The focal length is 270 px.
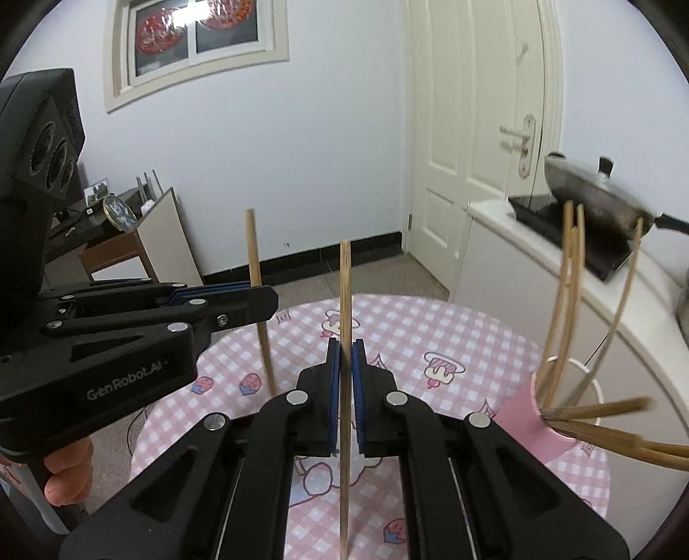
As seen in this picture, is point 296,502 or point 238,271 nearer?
point 296,502

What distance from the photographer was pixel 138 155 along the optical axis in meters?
1.000

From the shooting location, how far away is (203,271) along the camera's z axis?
1.528 meters

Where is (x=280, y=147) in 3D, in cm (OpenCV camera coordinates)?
(-34.1, -71.3, 127.7)

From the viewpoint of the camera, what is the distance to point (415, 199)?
1578mm

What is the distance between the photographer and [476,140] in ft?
3.109

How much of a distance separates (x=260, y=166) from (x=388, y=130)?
76.8cm

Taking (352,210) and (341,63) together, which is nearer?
(341,63)

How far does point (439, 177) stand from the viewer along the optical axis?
129.1 cm

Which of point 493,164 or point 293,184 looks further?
point 293,184

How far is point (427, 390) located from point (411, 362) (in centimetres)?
4.3

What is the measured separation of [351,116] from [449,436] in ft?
5.086

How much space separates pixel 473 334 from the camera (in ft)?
1.082

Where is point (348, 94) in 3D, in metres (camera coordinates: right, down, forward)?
(0.025, -1.016, 1.198)

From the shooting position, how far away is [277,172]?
1.352 meters

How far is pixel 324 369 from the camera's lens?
3.76 inches

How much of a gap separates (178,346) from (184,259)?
1391 mm
